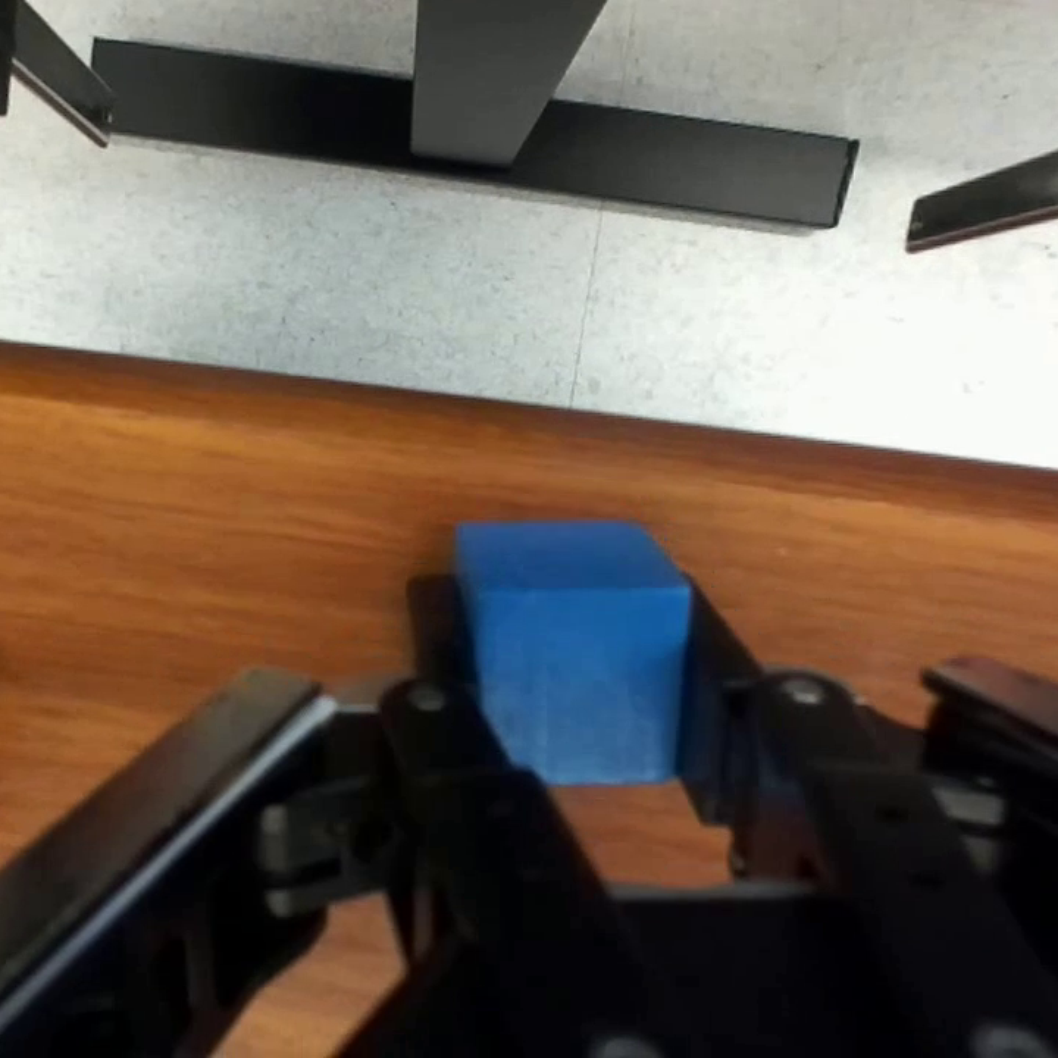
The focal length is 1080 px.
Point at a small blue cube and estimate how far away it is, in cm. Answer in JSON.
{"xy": [575, 589], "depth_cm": 14.3}
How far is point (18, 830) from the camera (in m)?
0.183
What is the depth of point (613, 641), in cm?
14.4
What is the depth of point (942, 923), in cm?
8.5
